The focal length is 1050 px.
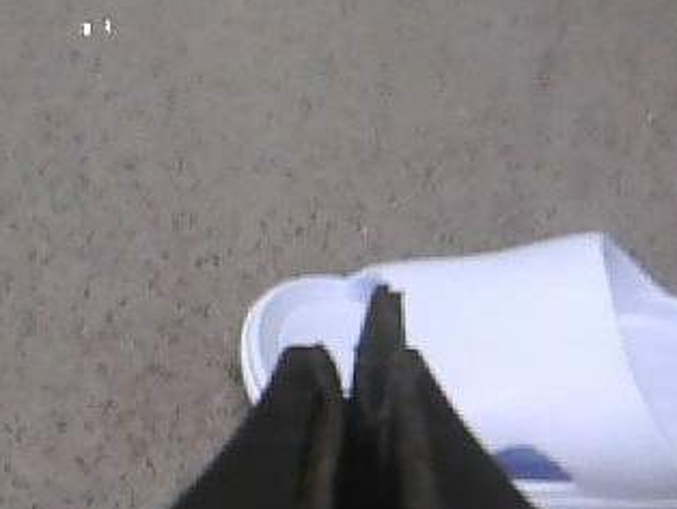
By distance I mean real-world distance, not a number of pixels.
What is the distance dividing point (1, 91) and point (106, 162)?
8.2 centimetres

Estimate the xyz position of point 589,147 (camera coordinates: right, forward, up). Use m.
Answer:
(0.119, 0.496, 0.051)

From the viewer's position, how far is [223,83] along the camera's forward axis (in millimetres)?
528

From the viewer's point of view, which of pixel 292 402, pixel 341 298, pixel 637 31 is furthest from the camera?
pixel 637 31

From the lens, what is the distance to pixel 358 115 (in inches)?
20.08

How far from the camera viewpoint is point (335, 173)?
0.47 metres

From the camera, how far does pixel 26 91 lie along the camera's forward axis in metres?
0.52

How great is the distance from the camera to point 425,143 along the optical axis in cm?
49.5

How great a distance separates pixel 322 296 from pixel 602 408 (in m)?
0.11

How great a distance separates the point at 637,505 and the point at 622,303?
82 millimetres

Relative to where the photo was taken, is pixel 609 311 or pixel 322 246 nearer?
pixel 609 311

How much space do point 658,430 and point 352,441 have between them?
0.21 m

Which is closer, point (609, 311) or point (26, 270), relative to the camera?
point (609, 311)

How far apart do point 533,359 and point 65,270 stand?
19.5 centimetres

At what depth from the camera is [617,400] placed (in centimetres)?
31.0

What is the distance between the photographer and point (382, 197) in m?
0.46

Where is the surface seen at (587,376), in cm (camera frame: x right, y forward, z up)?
(7.4, 31.5, -3.6)

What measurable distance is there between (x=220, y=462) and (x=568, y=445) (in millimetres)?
234

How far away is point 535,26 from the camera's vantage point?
1.920 ft

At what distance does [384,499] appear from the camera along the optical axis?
100 mm

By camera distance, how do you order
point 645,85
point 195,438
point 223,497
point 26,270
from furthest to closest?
point 645,85 → point 26,270 → point 195,438 → point 223,497

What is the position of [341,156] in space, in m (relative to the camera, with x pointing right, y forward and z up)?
(0.001, 0.483, 0.045)
